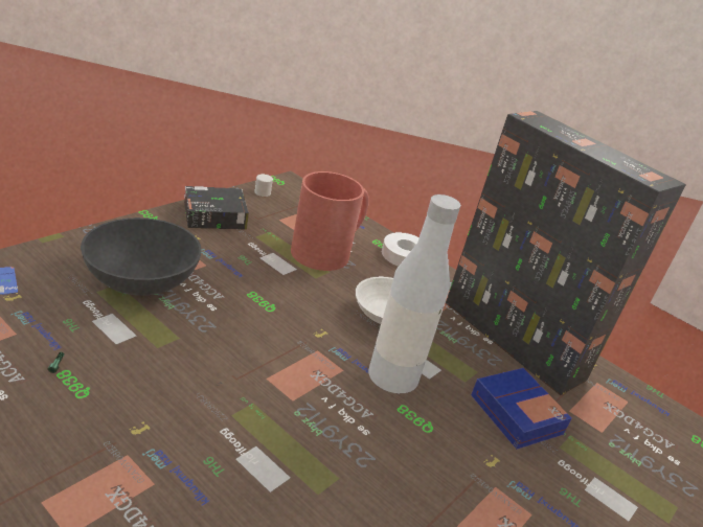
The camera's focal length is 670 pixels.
Seen from the camera, the mug at (327, 220) lies at a depth of 0.900 metres.
Seen from the camera, the cylinder at (264, 185) lies at a depth of 1.081 metres.
Seen from the camera, point (187, 270) lies at a depth of 0.800 metres.
Seen from the camera, the box at (520, 408) lies at a depth of 0.738 metres.
Seen from the camera, point (55, 428) lies at a depth of 0.630 metres.
Seen from the camera, the bottle at (415, 302) lies at a depth of 0.694 metres.
